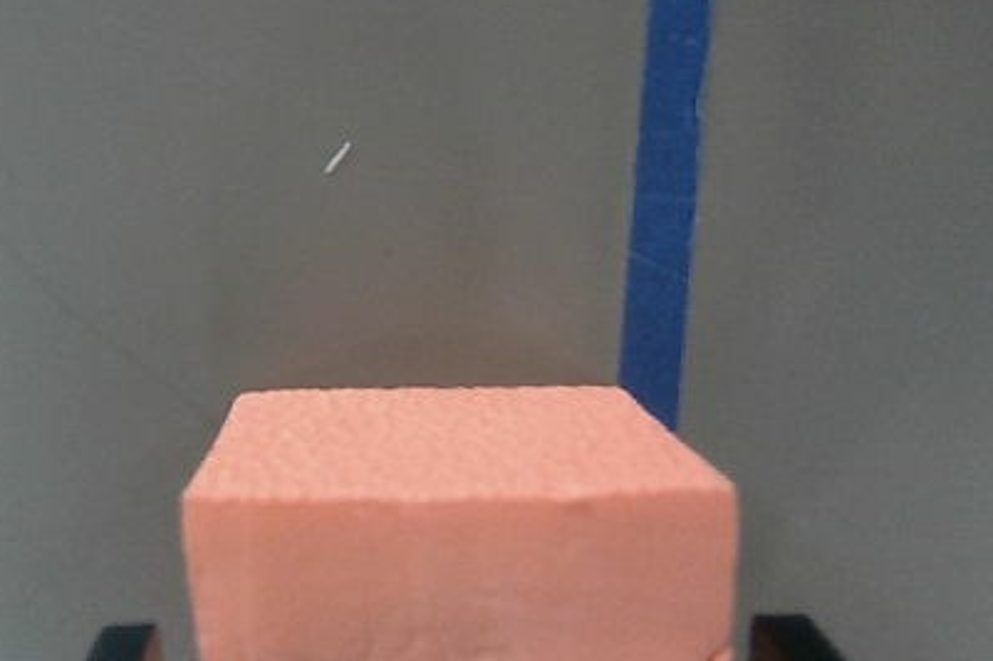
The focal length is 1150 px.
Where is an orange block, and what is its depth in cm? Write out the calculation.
Position in the image: (461, 590)
Endpoints: (196, 613), (731, 613)
Span in the image = 731 - 196 = 535 px
Physical span ≈ 5.6 cm
Distance = focal length · physical span / span in the image = 1150 · 5.6 / 535 = 12.0 cm
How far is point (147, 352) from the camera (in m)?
0.179
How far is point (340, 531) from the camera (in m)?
0.120
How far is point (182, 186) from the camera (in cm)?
17.8
